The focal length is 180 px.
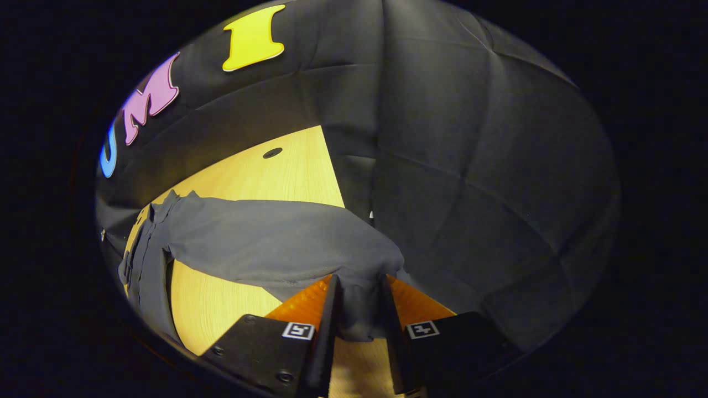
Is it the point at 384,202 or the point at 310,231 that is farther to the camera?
the point at 384,202

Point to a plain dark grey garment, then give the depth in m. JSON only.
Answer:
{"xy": [266, 244], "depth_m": 0.171}

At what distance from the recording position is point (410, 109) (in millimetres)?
354

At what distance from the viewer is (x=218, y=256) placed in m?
0.16

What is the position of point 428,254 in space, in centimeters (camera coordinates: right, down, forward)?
(23.2, 17.9, 50.5)

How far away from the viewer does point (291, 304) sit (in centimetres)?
8.7

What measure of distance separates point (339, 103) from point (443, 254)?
0.59 meters

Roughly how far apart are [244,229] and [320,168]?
0.17 meters

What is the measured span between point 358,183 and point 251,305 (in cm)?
57.6

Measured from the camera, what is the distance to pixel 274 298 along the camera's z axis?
0.13 m

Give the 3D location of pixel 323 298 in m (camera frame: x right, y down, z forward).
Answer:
(-0.020, 0.069, 0.097)

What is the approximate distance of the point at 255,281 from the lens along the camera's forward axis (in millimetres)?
138

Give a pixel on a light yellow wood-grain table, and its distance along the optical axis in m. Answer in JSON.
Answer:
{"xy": [288, 176], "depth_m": 0.299}

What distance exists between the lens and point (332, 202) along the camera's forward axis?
23.1 centimetres

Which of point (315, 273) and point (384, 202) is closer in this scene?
point (315, 273)

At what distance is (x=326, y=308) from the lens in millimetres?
84

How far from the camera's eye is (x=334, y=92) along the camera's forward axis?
1.376 feet

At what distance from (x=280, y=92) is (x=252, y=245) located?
46.2 cm
